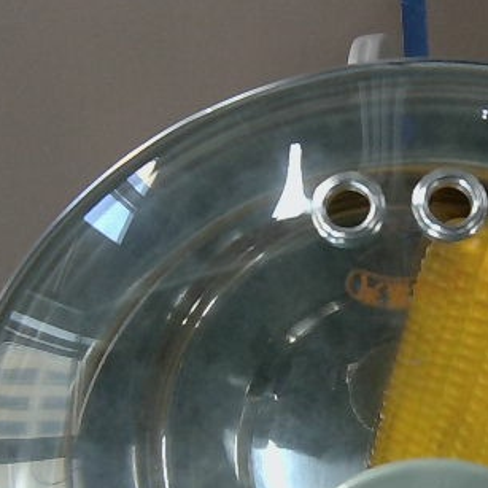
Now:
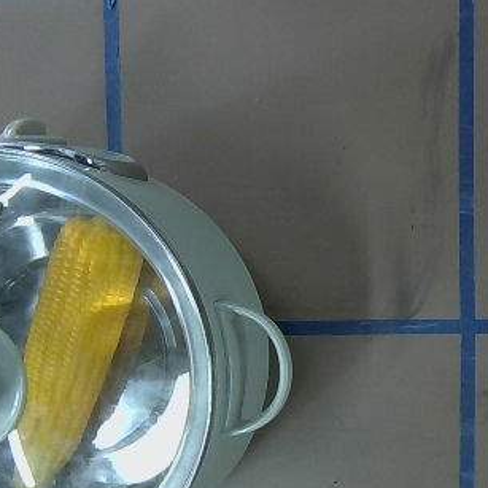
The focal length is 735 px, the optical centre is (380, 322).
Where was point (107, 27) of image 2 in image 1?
out of view
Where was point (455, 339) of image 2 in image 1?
out of view
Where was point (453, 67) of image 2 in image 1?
out of view
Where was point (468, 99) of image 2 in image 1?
out of view
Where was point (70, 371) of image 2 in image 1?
out of view
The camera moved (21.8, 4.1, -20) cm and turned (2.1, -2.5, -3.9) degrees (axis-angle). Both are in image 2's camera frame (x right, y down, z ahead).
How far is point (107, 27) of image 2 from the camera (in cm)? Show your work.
In image 1: out of view, so can't triangulate
Depth ≈ 50.1 cm
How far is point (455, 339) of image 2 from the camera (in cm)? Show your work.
In image 1: out of view, so can't triangulate
Depth ≈ 50.0 cm
